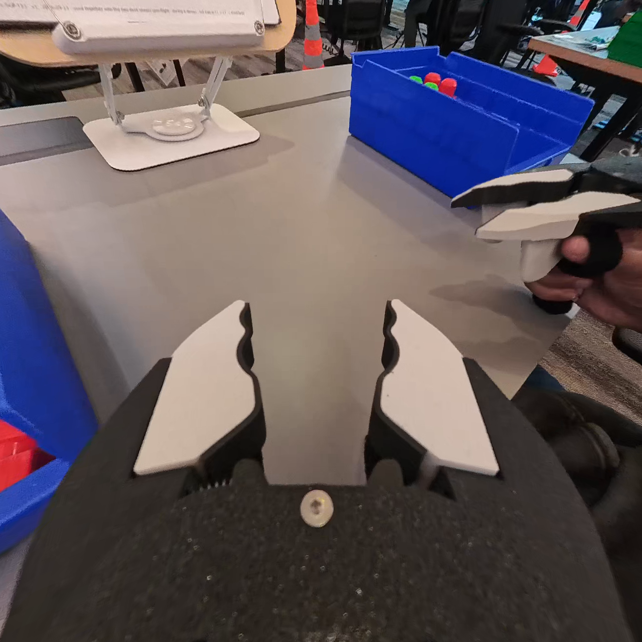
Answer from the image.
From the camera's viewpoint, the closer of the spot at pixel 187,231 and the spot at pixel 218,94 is the spot at pixel 187,231.
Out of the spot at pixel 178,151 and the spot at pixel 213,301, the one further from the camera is the spot at pixel 178,151.
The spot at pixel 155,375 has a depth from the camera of 82 millimetres.
